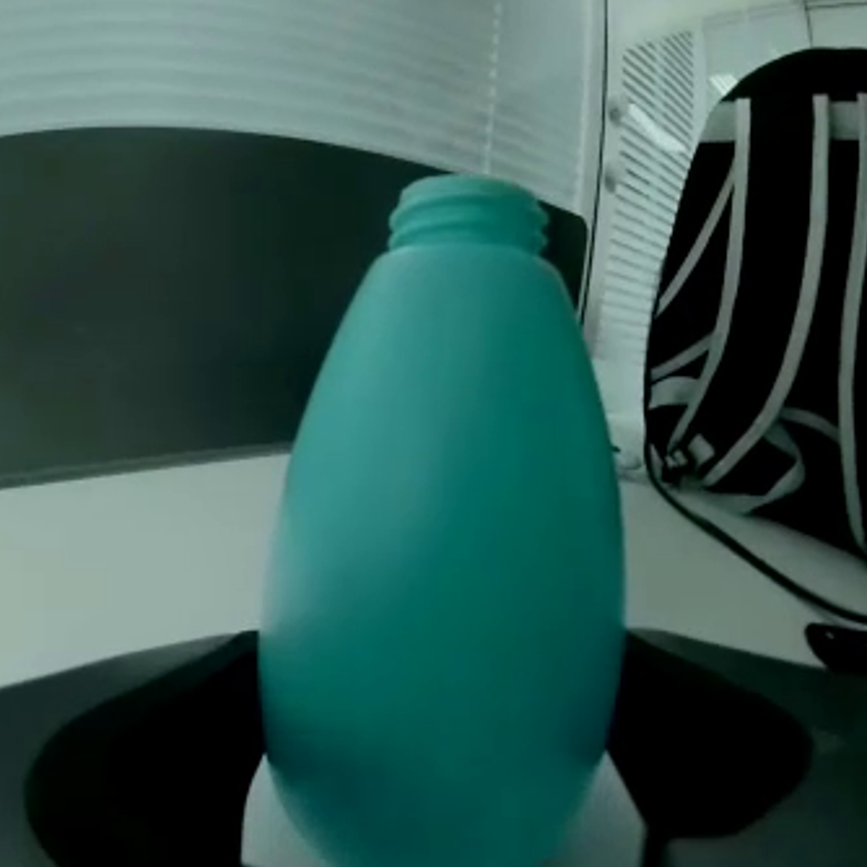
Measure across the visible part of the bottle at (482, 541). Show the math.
Actual span: about 6.1 cm
Edges: (273, 541), (619, 541)
Apparent span = 619 - 273 = 346 px
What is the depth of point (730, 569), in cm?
22.2
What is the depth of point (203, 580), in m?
0.179
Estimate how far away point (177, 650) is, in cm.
6.1
